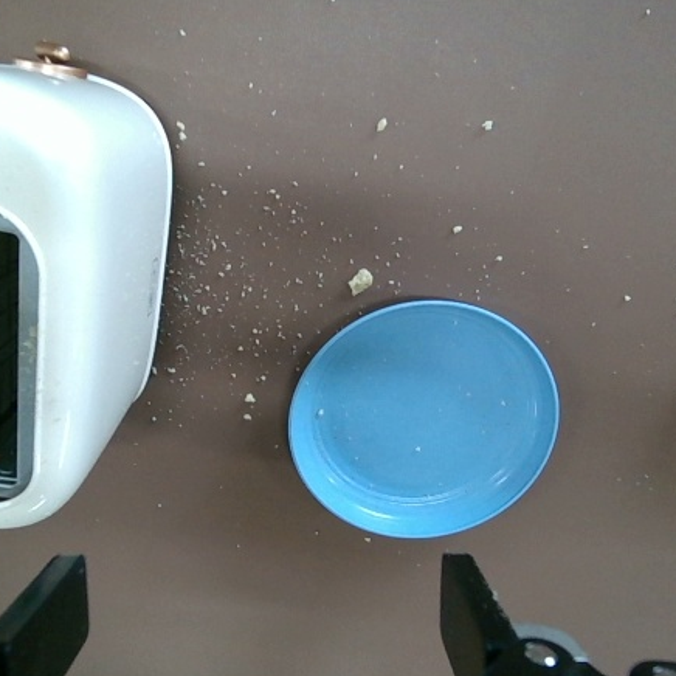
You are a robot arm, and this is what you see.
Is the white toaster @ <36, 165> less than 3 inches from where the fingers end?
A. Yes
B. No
B.
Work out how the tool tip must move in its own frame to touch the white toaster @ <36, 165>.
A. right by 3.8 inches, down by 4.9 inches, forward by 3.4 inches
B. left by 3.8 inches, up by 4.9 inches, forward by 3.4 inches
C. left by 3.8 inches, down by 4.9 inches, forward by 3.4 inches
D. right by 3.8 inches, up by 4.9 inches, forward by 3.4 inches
B.
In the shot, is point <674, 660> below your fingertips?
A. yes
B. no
A.
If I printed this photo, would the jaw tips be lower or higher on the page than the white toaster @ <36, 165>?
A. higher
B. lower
B.
